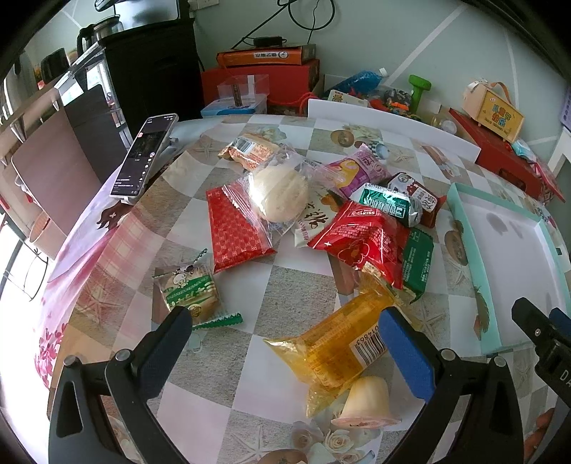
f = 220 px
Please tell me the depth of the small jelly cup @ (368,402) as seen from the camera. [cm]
11.0
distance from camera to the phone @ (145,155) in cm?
26.9
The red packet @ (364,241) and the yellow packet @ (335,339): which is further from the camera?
red packet
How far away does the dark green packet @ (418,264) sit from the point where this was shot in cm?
17.1
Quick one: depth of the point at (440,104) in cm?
46.7
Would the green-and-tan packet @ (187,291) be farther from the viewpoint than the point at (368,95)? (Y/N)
N.
